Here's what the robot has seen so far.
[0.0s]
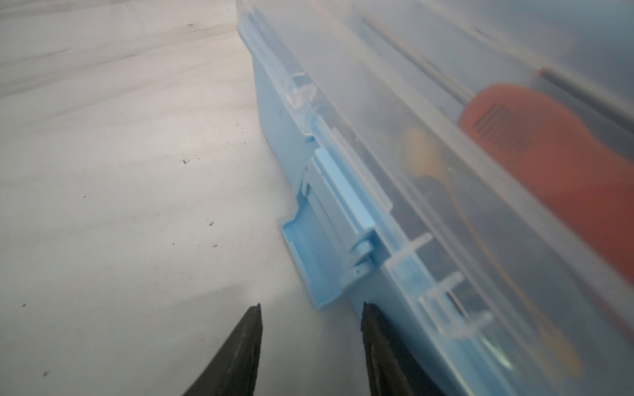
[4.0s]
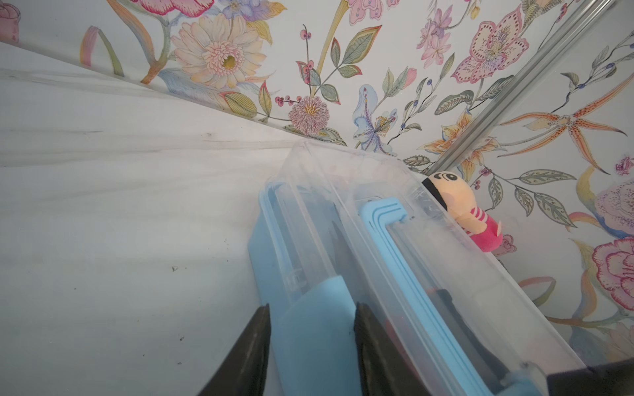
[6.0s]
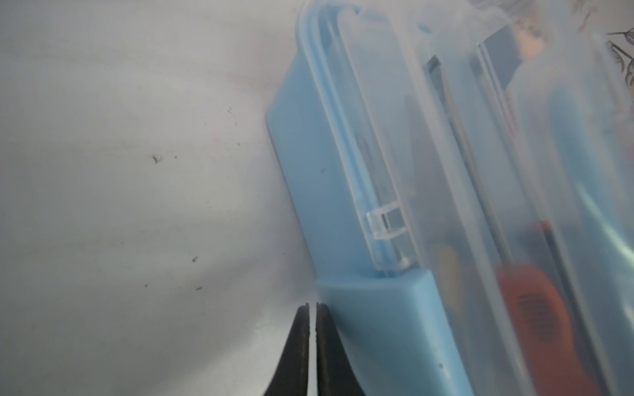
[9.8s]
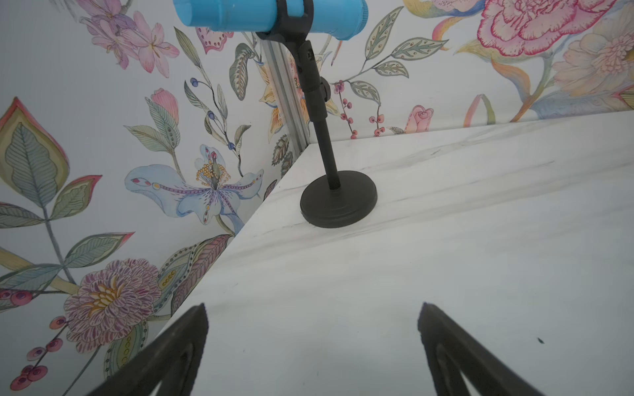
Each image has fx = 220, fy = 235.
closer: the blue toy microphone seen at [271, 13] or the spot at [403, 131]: the blue toy microphone seen at [271, 13]
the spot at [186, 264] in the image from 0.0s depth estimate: 12 cm
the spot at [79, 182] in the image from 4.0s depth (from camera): 20 cm
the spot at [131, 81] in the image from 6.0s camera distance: 11 cm
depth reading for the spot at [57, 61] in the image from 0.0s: 20 cm
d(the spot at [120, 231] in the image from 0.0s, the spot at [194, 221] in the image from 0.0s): 4 cm
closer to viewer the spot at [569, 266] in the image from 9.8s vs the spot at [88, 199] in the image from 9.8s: the spot at [569, 266] in the image from 9.8s
